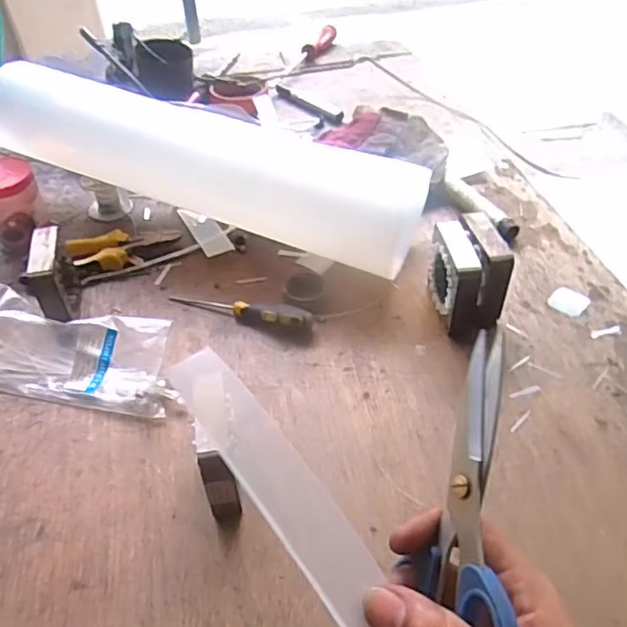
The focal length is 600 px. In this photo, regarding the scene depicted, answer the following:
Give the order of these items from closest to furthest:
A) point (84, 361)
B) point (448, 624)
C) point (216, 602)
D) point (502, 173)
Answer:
1. point (448, 624)
2. point (216, 602)
3. point (84, 361)
4. point (502, 173)

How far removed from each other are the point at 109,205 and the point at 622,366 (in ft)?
1.804

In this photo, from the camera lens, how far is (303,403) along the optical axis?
0.488 meters

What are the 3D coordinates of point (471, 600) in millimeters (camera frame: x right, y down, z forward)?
(66, 120, 252)

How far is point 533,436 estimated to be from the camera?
456 millimetres

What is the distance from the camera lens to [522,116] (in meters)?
2.596

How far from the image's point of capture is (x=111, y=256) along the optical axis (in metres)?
0.605

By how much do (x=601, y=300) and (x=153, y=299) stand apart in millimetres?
425

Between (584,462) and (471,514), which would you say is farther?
(584,462)

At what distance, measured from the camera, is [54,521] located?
423 millimetres

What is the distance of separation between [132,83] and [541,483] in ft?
2.531

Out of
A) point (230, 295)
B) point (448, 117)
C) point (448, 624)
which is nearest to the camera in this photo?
point (448, 624)

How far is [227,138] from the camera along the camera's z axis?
28.64 inches

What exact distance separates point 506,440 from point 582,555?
0.093 metres

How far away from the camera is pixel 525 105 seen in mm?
2589

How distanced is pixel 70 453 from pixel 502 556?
0.327 metres

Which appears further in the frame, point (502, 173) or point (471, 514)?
point (502, 173)

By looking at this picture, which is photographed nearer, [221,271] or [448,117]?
[221,271]

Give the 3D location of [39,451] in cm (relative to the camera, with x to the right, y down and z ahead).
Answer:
(-21.1, 10.6, 46.3)

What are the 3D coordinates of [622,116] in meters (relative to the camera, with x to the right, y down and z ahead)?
(1.198, -0.762, 2.326)

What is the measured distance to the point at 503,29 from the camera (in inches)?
99.90

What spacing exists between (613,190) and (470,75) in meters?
1.033

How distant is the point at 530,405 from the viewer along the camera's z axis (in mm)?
478
